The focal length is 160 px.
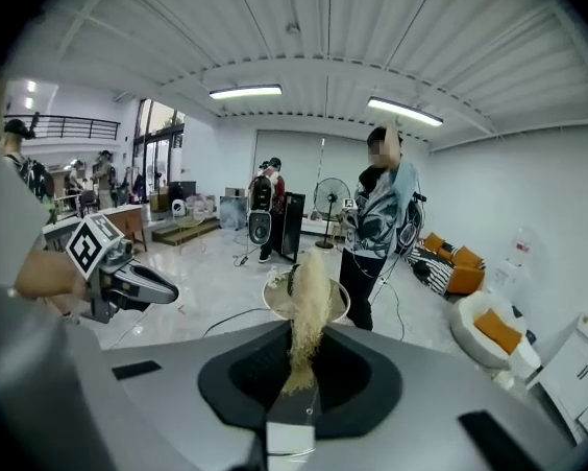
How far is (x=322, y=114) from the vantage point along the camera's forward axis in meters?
3.164

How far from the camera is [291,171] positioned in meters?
3.990

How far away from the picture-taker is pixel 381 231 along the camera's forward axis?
0.879 meters

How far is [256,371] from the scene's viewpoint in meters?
0.060

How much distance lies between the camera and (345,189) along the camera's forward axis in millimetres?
2937

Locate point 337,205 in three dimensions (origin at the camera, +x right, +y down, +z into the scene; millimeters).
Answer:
(901, -643, 3188)

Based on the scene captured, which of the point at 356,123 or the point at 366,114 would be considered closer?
the point at 366,114

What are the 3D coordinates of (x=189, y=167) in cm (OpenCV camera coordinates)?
(-321.2, -207.6, 419.6)

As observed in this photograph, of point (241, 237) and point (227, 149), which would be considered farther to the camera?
point (227, 149)

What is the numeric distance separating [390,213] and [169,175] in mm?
6366

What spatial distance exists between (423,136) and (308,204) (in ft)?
11.266

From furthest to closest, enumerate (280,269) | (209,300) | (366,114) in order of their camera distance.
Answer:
(366,114) > (280,269) > (209,300)

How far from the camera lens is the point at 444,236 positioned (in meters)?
2.397

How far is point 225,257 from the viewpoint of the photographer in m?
2.444

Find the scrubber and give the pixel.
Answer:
[309,305]

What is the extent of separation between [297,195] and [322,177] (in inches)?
78.83

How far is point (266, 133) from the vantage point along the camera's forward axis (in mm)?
3803

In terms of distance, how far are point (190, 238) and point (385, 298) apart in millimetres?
3586
